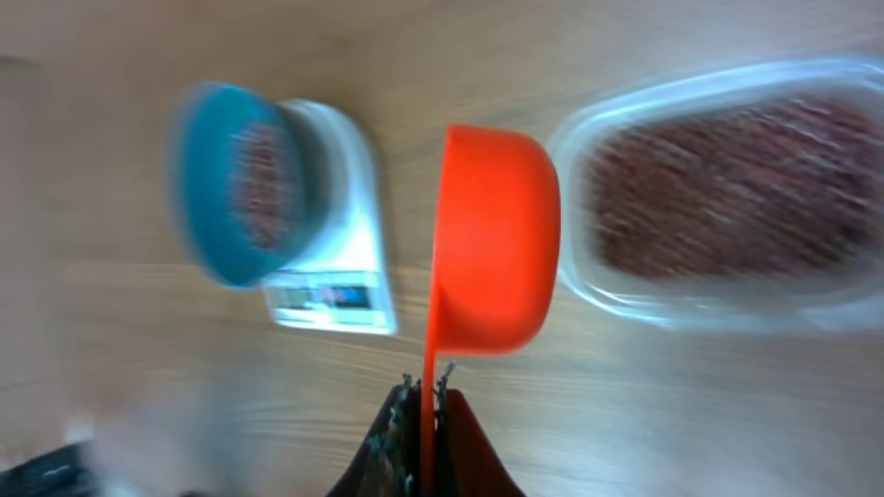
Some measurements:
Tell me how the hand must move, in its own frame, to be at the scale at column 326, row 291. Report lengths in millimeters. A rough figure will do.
left by 111 / down by 150 / forward by 306
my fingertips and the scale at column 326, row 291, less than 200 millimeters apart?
nope
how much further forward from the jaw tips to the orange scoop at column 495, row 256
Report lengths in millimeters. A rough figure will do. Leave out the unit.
16
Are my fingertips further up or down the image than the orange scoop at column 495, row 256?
down
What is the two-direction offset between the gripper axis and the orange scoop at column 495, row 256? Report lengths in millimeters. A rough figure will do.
right by 12 / up by 29
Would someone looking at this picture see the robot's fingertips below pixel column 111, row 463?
nope
